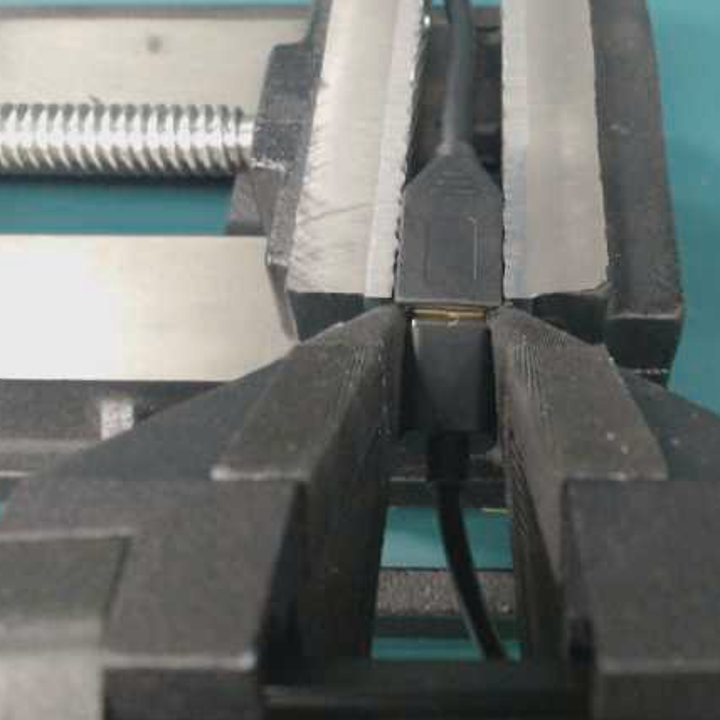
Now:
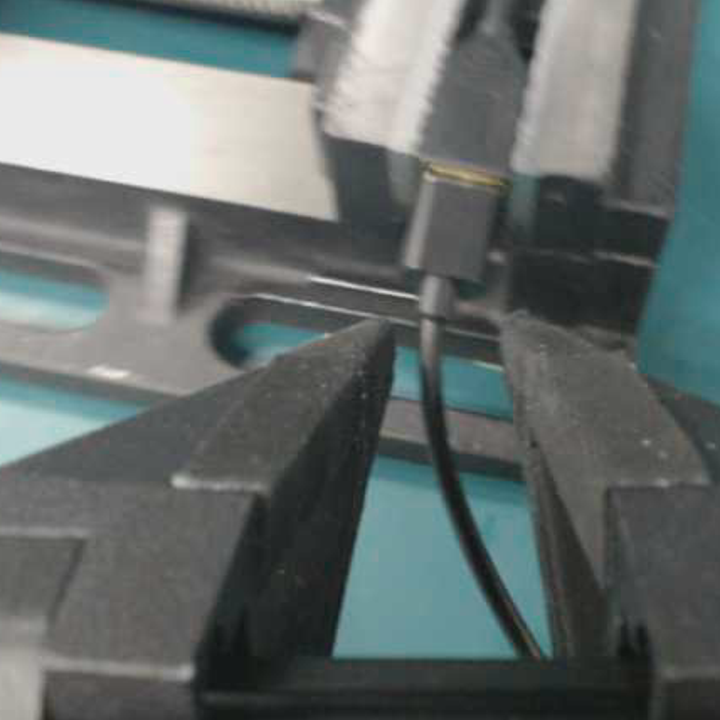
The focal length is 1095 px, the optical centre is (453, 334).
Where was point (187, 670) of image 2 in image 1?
on the gripper
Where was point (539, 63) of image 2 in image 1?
[509, 177]
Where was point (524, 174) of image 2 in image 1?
[518, 299]
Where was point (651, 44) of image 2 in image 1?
[620, 140]
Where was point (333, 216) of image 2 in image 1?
hidden
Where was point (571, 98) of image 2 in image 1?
[551, 209]
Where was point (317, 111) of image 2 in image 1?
[275, 267]
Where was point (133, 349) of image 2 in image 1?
hidden
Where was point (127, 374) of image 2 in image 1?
hidden
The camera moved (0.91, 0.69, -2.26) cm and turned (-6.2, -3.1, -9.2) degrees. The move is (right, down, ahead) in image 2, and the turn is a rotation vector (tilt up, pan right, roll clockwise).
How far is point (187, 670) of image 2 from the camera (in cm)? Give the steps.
In image 1: it moves with the camera, so can't triangulate
Depth by eye ≈ 6.9 cm
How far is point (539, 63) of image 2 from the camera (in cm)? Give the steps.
In image 1: (509, 177)
Lens distortion: small
Corrected for the turn = (509, 177) rotated by (6.2, 3.1, 9.2) degrees = (605, 69)
Disparity in x = 605 - 539 = 66 px
Pixels from centre = 605 - 453 = 152 px
Depth = (focal length · move right - pixels from centre · move ahead) / disparity = (1095 · 0.91 - 152 · (-2.26)) / 66 = (996.45 - (-343.52)) / 66 = 1339.97 / 66 = 20.3 cm
